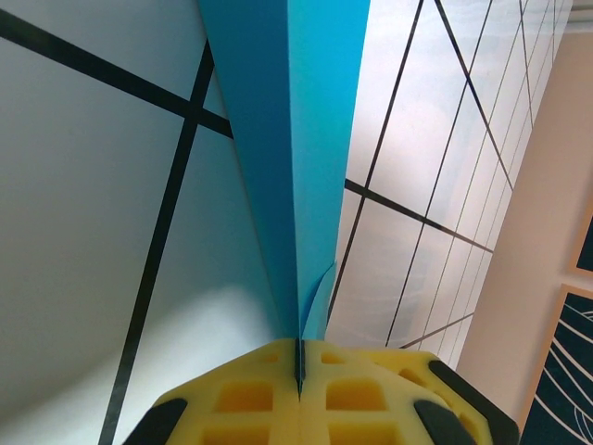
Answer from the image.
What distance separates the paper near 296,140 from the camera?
About 10.2 cm.
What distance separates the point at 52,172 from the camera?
About 6.7 cm.
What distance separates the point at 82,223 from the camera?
About 7.3 cm.
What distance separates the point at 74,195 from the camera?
About 7.1 cm.
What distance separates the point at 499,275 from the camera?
About 61.6 cm.
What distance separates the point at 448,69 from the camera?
About 21.3 cm.
